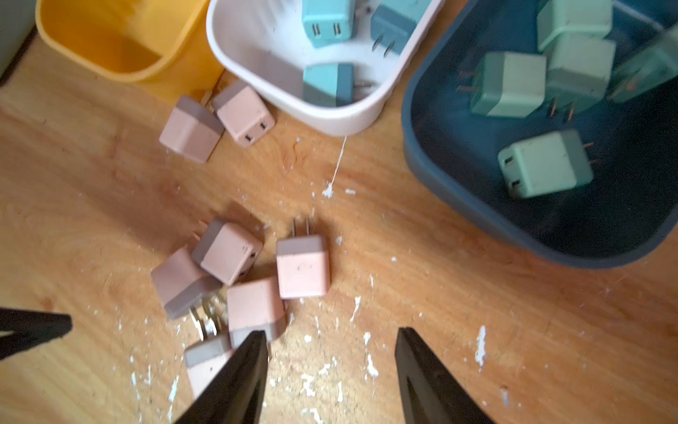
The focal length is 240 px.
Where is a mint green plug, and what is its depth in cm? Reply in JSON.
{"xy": [545, 165], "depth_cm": 17.6}
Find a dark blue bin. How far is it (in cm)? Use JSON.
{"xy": [596, 225], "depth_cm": 16.4}
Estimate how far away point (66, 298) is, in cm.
24.5
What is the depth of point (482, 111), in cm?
20.5
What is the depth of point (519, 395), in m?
0.184
